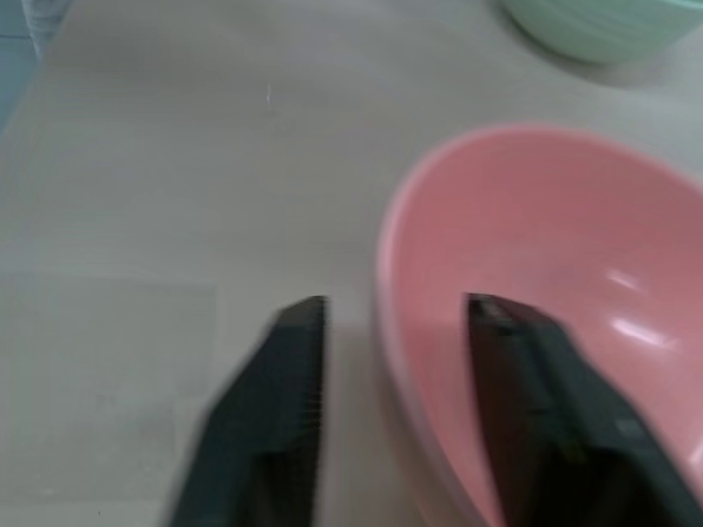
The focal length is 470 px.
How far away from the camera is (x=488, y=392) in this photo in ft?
0.272

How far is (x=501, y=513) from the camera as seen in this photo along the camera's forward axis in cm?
8.0

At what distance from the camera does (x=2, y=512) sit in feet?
0.362

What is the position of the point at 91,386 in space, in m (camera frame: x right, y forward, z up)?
(-0.072, 0.129, -0.034)

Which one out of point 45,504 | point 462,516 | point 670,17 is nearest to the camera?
point 462,516

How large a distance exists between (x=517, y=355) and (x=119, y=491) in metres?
0.106

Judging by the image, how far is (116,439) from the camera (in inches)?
4.88

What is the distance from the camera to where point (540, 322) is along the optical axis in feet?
0.255

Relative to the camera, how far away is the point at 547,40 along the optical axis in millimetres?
247

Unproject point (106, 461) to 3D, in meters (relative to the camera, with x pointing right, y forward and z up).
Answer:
(-0.064, 0.121, -0.052)

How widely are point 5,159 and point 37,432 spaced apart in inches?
3.75

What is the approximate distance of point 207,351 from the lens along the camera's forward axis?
0.463 feet

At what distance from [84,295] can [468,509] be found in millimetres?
122

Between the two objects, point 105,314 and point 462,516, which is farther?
point 105,314

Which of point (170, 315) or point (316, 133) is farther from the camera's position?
point (316, 133)

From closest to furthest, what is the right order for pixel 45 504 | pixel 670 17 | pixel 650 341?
pixel 45 504 → pixel 650 341 → pixel 670 17

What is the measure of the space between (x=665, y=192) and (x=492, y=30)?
17.2cm

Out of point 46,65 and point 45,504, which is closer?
point 45,504

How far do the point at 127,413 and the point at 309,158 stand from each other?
0.371 ft

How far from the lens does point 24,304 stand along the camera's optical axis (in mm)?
135

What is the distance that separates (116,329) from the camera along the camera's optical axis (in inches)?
5.44

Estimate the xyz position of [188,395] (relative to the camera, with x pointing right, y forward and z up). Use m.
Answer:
(-0.047, 0.134, -0.038)

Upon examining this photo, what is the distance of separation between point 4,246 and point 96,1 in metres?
0.132
